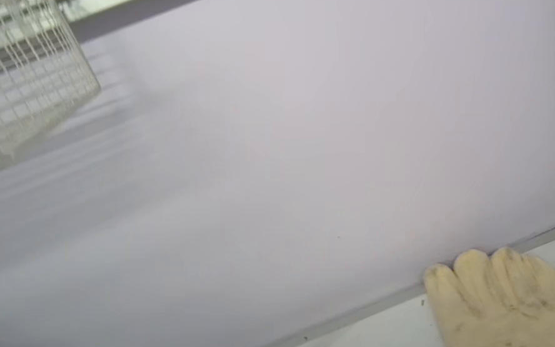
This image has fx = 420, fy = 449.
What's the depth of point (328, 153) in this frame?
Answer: 434 mm
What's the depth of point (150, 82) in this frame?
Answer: 400 mm
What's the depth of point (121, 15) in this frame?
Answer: 373 mm
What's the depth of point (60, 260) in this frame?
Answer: 471 mm
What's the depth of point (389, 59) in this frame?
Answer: 398 mm
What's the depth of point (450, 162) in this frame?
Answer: 443 mm
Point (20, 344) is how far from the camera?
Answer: 506 mm
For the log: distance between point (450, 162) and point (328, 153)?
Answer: 138 mm
